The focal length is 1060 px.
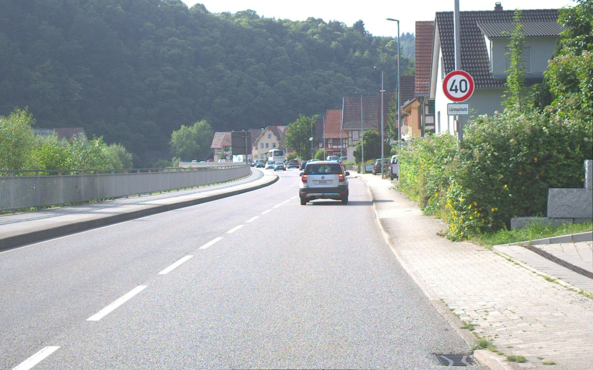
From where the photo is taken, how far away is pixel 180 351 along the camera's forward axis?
858cm

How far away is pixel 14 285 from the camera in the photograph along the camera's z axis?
13.4 metres

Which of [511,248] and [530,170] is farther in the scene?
[530,170]

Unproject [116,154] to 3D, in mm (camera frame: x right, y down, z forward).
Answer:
(-6443, -966, 38346)

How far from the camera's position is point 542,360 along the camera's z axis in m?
7.88

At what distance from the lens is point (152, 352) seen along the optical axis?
8635 millimetres

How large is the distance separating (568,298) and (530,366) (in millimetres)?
3921

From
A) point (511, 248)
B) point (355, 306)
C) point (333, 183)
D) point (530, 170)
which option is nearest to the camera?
point (355, 306)

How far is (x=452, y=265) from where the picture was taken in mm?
15266

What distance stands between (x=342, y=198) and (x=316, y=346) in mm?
29791

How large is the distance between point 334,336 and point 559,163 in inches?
421

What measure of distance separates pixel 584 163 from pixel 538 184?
89 centimetres

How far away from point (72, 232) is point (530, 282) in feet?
42.7

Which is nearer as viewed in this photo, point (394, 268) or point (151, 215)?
point (394, 268)

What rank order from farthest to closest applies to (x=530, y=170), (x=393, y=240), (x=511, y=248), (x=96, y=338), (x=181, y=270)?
1. (x=393, y=240)
2. (x=530, y=170)
3. (x=511, y=248)
4. (x=181, y=270)
5. (x=96, y=338)

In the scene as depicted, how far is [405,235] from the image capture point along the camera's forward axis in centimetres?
2123

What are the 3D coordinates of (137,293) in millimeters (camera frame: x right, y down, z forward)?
(-1855, 1316, 12475)

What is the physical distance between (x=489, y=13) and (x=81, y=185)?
94.2ft

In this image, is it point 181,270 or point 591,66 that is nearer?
point 181,270

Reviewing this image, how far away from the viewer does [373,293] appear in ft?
41.1

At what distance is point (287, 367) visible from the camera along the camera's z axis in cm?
801

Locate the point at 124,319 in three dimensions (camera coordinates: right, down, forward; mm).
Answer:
(-1661, 1342, 10325)

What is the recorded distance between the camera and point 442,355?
339 inches
